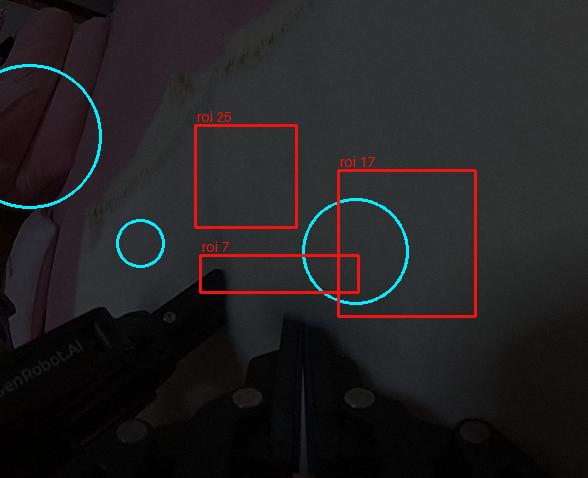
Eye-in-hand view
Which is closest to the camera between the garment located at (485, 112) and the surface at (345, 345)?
garment located at (485, 112)
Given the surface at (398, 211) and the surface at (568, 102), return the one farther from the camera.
surface at (398, 211)
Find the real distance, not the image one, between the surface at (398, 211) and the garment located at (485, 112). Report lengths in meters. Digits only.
0.042
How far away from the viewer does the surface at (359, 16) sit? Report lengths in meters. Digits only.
0.142
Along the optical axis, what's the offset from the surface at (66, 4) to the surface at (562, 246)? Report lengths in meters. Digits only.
-1.523
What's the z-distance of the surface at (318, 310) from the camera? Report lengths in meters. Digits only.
0.129
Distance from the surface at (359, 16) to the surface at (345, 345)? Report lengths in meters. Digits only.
0.137
